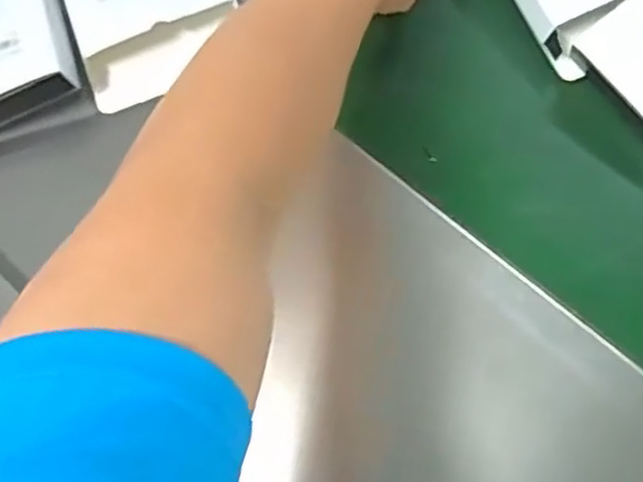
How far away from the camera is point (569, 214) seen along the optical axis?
0.517 m

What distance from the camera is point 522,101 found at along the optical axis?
0.534 metres

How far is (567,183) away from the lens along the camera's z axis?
521 mm

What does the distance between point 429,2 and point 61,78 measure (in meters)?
0.280

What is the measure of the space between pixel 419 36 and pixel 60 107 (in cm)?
28.0

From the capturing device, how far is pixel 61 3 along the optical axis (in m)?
0.601

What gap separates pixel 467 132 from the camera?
1.762 ft

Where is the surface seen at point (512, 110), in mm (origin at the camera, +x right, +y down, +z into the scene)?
(148, -101, 535)

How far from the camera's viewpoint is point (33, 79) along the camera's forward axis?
56.4 centimetres

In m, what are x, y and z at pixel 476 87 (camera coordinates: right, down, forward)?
(0.121, -0.121, 0.545)

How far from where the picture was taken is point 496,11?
1.827 ft

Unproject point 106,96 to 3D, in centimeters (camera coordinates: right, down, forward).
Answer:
(-15.8, -11.4, 59.3)

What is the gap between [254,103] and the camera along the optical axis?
0.351m

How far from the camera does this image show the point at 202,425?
26.4cm

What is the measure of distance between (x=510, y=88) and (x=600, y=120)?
0.245ft
